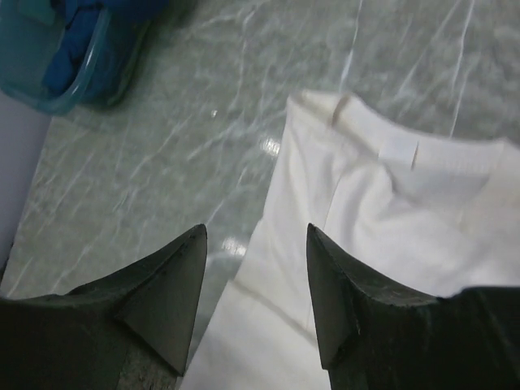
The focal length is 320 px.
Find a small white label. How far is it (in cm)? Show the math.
Pixel: (400, 150)
Endpoints: (383, 146), (415, 155)
Size in pixels = √((415 − 383)² + (155 − 146)²) = 33 px
Physical size ≈ 2.9 cm
Distance from the camera = focal length × physical size ÷ size in pixels = 320 × 2.9 ÷ 33 = 28.1 cm
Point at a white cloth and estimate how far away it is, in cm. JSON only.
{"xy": [421, 206], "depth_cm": 28.3}
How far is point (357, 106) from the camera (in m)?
0.314
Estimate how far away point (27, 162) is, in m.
0.577
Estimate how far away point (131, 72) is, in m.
0.453
